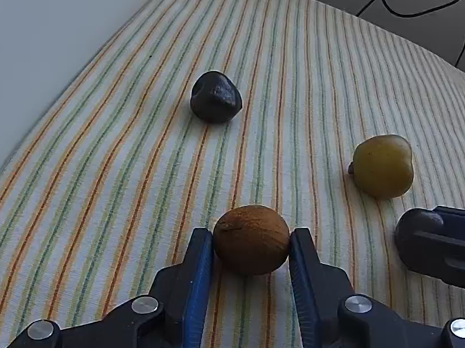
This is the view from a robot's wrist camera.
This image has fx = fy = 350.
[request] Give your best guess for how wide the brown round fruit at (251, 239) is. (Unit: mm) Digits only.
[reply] 26
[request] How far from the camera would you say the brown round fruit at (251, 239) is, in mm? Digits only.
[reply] 111
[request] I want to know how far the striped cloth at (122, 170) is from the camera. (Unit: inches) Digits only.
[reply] 5.4
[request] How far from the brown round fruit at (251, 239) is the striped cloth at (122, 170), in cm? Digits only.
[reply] 6.3
